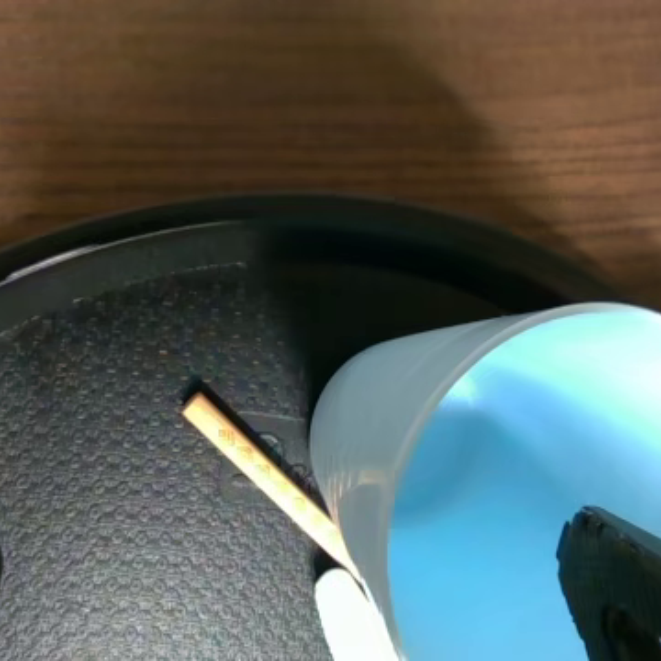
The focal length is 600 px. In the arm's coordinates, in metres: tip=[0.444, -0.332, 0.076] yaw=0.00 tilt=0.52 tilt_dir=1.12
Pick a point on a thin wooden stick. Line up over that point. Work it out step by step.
Thin wooden stick: pixel (206, 415)
Where the gripper would land: (216, 454)
Gap right in the picture ≈ -0.003 m
Gap up in the picture ≈ 0.011 m
Picture right, in the arm's axes = (cos(yaw), sin(yaw)) = (cos(0.00), sin(0.00)) = (1.000, 0.000)
Picture up, in the arm's axes = (-sin(yaw), cos(yaw)) = (0.000, 1.000)
Move = gap right × picture right + gap up × picture up = -0.003 × (1.000, 0.000) + 0.011 × (0.000, 1.000) = (-0.003, 0.011) m
Target = tip + move = (0.444, -0.332) + (-0.003, 0.011) = (0.441, -0.321) m
Length of the move = √((-0.003)² + 0.011²) = 0.011 m
Lined up before the move (within 0.02 m)? 0.011 < 0.02, so yes
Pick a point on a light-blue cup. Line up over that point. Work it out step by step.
Light-blue cup: pixel (504, 421)
Where the gripper would land: (216, 454)
Gap right in the picture ≈ 0.075 m
Gap up in the picture ≈ 0.010 m
Picture right, in the arm's axes = (cos(yaw), sin(yaw)) = (cos(0.00), sin(0.00)) = (1.000, 0.000)
Picture up, in the arm's axes = (-sin(yaw), cos(yaw)) = (0.000, 1.000)
Move = gap right × picture right + gap up × picture up = 0.075 × (1.000, 0.000) + 0.010 × (0.000, 1.000) = (0.075, 0.010) m
Target = tip + move = (0.444, -0.332) + (0.075, 0.010) = (0.519, -0.322) m
Length of the move = √(0.075² + 0.010²) = 0.076 m
Lined up before the move (within 0.02 m)? 0.076 ≥ 0.02, so no
